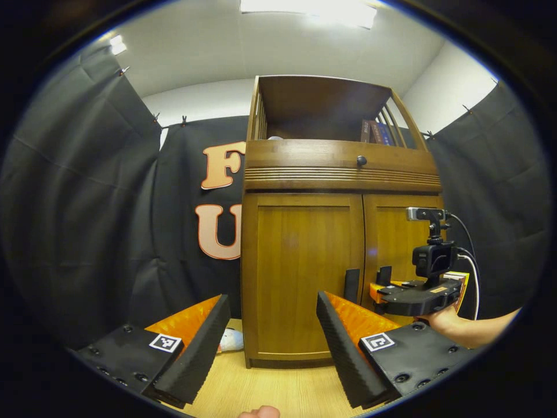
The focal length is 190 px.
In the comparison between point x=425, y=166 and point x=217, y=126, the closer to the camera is point x=425, y=166.
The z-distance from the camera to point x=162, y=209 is ninety-two centimetres.
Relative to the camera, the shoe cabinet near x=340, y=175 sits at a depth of forty-three centimetres.
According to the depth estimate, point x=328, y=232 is forty-two centimetres from the camera.
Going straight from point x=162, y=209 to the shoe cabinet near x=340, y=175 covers ninety-six centimetres.
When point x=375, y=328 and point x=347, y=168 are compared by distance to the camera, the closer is point x=375, y=328.
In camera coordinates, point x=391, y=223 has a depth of forty-two centimetres.
